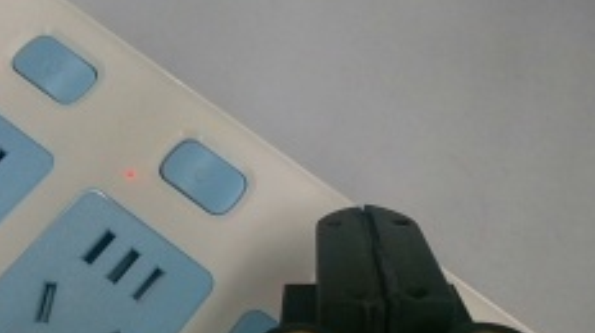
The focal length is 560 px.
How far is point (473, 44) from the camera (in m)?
0.18
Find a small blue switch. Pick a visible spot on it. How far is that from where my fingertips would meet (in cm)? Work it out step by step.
Where the fingertips would meet: pixel (357, 254), depth ≈ 11.4 cm
Small blue switch: pixel (47, 62), depth ≈ 12.6 cm
Forward = object depth - fingertip depth = 12.6 - 11.4 = 1.2 cm
Right of the fingertips ≈ -7.0 cm
Down from the fingertips ≈ -4.3 cm
Total distance = √(forward² + right² + down²) = √(1.2² + (-7.0)² + (-4.3)²) = 8.3 cm
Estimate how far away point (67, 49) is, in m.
0.13
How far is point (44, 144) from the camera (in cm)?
12.0
